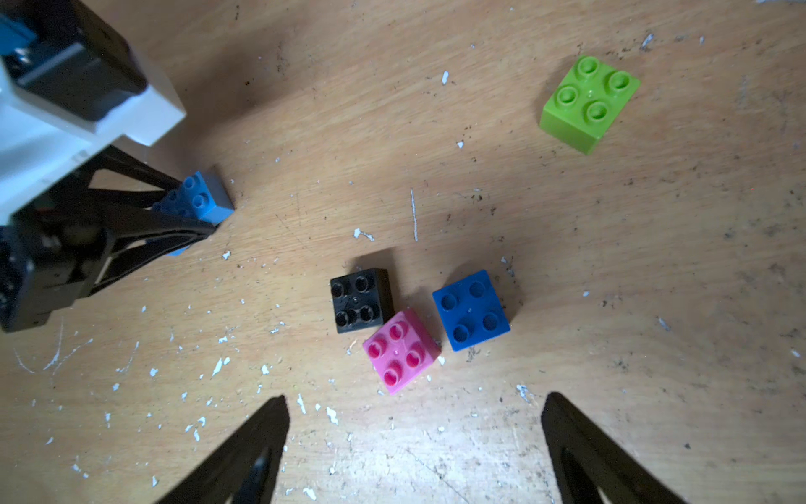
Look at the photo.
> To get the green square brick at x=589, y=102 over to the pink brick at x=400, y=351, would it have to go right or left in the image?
Left
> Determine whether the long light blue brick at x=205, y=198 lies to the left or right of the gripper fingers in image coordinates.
Left
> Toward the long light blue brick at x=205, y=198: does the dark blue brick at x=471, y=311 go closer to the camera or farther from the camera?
Farther
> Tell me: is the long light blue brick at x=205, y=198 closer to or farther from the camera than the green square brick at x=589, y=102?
Farther
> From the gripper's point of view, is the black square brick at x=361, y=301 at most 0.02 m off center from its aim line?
No
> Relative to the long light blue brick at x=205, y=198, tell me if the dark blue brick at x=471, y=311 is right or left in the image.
Right
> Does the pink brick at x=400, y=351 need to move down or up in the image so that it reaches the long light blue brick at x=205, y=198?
Up
